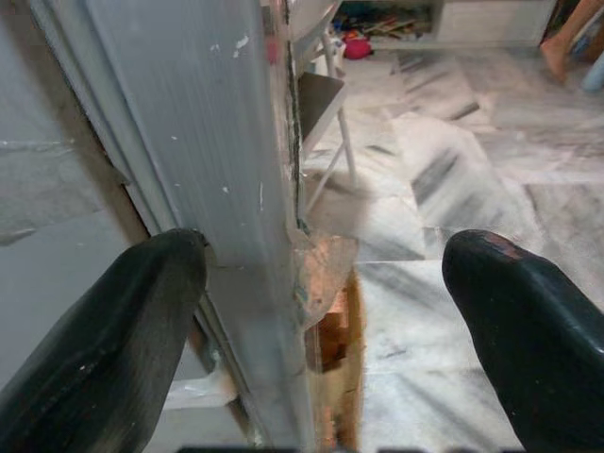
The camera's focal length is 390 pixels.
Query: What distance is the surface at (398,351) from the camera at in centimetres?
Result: About 90.1 cm
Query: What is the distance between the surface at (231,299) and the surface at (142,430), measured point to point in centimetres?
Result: About 5.6 cm
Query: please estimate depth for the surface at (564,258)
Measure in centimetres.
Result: About 103.2 cm
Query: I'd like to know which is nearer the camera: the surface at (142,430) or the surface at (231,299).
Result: The surface at (142,430)
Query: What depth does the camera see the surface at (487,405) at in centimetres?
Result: About 82.8 cm
